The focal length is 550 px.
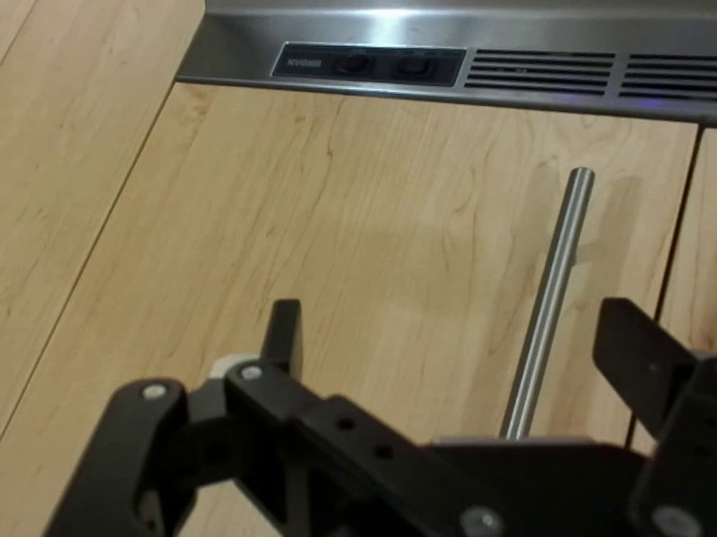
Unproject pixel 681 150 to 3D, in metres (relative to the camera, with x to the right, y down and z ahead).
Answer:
(0.172, -0.063, 0.295)

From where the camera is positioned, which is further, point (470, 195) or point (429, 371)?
point (470, 195)

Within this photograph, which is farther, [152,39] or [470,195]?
[152,39]

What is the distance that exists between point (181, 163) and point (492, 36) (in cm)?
24.5

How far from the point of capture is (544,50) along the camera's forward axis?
0.342 m

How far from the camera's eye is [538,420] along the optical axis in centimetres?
27.0

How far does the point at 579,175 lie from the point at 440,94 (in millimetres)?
121

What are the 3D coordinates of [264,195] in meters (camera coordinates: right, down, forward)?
(-0.066, -0.052, 0.383)

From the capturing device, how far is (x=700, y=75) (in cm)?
30.3

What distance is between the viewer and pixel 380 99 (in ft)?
1.239

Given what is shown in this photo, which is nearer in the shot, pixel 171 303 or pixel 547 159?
pixel 547 159

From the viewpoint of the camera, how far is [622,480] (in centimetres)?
8.8

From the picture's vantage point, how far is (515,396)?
0.253 metres

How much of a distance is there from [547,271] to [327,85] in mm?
219

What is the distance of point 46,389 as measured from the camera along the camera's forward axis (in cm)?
39.1

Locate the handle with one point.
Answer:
(548, 298)

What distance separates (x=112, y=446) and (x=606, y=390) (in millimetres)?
238

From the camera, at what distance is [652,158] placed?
0.299 m
